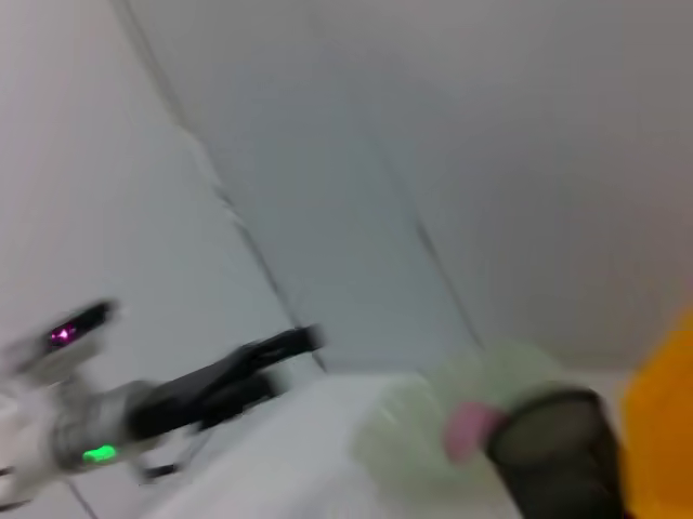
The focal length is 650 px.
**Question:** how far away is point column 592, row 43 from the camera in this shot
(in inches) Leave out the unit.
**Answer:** 19.4

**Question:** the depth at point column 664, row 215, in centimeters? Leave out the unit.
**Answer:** 52.5

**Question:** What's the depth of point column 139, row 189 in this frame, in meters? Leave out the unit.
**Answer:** 0.993

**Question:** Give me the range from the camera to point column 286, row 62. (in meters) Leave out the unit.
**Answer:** 0.758

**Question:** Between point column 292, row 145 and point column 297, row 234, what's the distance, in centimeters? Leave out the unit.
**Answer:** 15.2

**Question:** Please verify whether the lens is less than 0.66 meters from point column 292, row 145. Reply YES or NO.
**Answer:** NO.

